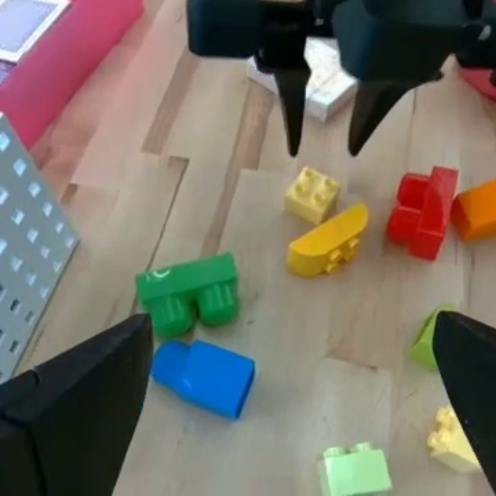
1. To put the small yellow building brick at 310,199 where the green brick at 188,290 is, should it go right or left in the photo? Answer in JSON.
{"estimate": "left"}
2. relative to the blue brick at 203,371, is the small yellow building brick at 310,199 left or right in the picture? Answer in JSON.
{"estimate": "right"}
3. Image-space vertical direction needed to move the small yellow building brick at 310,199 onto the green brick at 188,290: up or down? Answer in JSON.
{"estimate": "down"}
